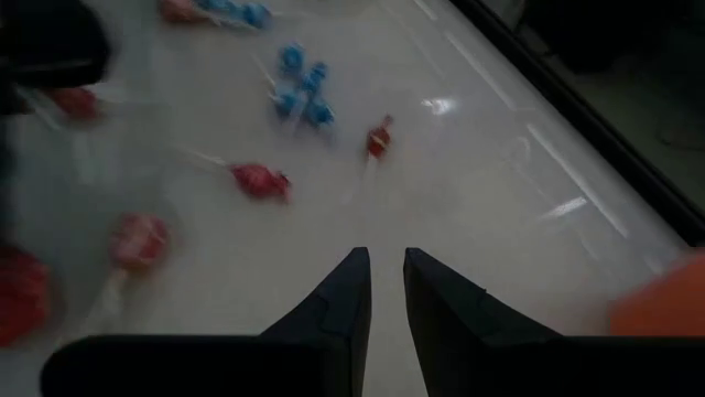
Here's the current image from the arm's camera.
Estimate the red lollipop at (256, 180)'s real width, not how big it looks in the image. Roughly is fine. 2 cm
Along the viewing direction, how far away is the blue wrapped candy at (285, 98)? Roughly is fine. 28 cm
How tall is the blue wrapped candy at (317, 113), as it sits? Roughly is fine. 2 cm
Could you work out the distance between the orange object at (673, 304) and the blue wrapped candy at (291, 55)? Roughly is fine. 32 cm
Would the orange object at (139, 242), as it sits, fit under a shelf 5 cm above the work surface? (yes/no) Yes
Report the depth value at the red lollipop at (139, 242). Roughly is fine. 19 cm
